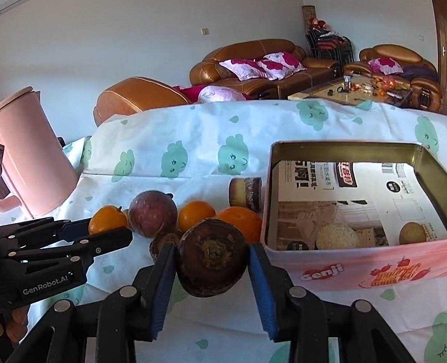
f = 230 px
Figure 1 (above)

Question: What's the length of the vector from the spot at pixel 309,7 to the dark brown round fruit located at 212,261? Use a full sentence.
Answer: distance from the spot at pixel 309,7 to the dark brown round fruit located at 212,261 is roughly 492.0 cm

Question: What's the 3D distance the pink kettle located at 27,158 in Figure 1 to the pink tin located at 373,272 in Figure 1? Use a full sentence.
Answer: The distance of the pink kettle located at 27,158 in Figure 1 from the pink tin located at 373,272 in Figure 1 is about 46.2 cm.

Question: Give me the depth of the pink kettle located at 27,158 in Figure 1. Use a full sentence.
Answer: From the lens, the pink kettle located at 27,158 in Figure 1 is about 26.7 cm away.

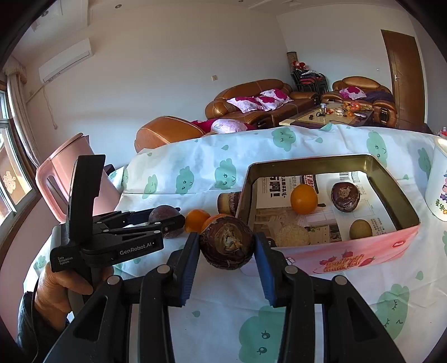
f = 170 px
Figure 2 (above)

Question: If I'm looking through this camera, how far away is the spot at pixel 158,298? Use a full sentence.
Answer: The spot at pixel 158,298 sits 5.5 cm from the camera.

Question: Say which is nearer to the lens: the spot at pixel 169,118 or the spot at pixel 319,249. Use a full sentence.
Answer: In the comparison between the spot at pixel 169,118 and the spot at pixel 319,249, the closer to the camera is the spot at pixel 319,249.

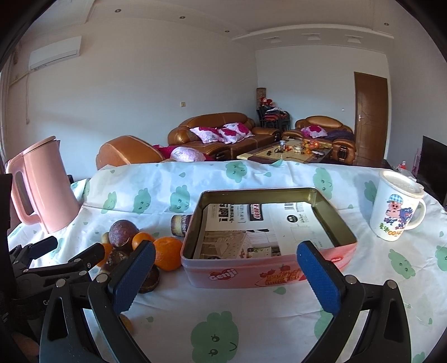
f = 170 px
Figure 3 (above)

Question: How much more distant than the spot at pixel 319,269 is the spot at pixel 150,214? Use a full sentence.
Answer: The front-to-back separation from the spot at pixel 319,269 back to the spot at pixel 150,214 is 23.7 cm.

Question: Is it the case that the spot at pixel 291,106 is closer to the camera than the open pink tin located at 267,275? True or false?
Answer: False.

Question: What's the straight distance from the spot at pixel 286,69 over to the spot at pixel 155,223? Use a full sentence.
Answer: A string stretched from the spot at pixel 286,69 to the spot at pixel 155,223 would measure 473.8 cm.

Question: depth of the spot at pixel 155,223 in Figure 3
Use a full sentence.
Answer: The distance between the lens and the spot at pixel 155,223 in Figure 3 is 28.2 cm.

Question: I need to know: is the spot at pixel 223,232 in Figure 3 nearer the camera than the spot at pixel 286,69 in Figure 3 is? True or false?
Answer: True.

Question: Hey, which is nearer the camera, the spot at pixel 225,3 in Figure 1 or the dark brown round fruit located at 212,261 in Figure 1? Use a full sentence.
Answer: When the spot at pixel 225,3 in Figure 1 and the dark brown round fruit located at 212,261 in Figure 1 are compared by distance to the camera, the closer is the dark brown round fruit located at 212,261 in Figure 1.

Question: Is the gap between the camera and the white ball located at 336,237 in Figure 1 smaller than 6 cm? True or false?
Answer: False.

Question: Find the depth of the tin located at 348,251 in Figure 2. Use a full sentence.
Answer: The depth of the tin located at 348,251 in Figure 2 is 10.9 cm.

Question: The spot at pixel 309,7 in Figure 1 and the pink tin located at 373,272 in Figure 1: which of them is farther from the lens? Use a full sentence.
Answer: Comparing how far the spot at pixel 309,7 in Figure 1 and the pink tin located at 373,272 in Figure 1 are from the camera, the farther is the spot at pixel 309,7 in Figure 1.

